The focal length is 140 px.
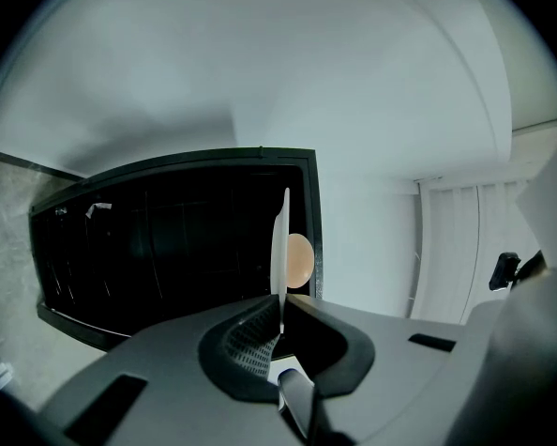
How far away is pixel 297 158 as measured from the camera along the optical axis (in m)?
0.270

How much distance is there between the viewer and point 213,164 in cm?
23.9

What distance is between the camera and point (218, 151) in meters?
0.237

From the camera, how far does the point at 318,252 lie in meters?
0.273

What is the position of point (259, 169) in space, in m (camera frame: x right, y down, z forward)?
(-0.038, -0.107, 0.272)

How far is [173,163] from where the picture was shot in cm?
22.1

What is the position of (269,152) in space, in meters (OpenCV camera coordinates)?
(-0.017, -0.136, 0.258)

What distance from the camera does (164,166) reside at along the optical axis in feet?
0.716

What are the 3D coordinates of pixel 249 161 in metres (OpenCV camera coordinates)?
(-0.054, -0.114, 0.252)

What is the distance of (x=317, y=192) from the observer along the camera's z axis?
27.6 cm

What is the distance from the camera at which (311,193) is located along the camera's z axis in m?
0.273

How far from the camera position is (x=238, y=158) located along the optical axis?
0.246 m
